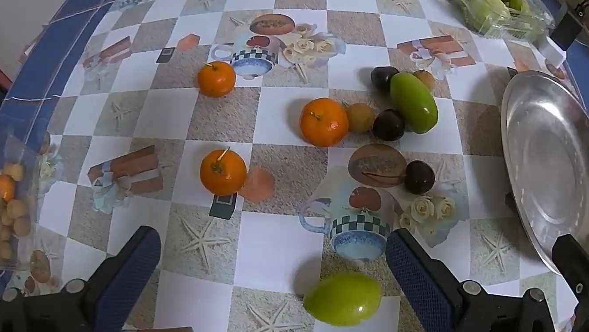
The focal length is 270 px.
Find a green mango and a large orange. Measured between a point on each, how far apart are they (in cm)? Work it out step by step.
Green mango: pixel (412, 98), depth ≈ 20.5 cm
Large orange: pixel (323, 117), depth ≈ 20.8 cm
Offset in the image plane ≈ 8.1 cm
Depth offset = 20.8 − 20.5 = 0.3 cm
Straight-line distance = √(offset in the image plane² + depth offset²) = √(8.1² + 0.3²) = 8.1 cm
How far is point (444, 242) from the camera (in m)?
0.185
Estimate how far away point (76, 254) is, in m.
0.222
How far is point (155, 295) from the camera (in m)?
0.198
